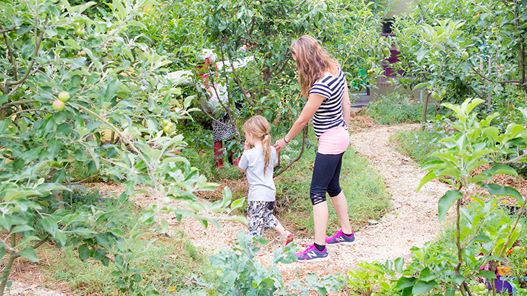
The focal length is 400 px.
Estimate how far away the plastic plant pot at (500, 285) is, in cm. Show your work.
Endpoints: (484, 284), (512, 287)
Real size ≈ 16.6 cm
Size in pixels = √((512 − 484)² + (287 − 284)²) = 28 px
Depth = focal length × real size ÷ size in pixels = 400 × 16.6 ÷ 28 = 237.1 cm
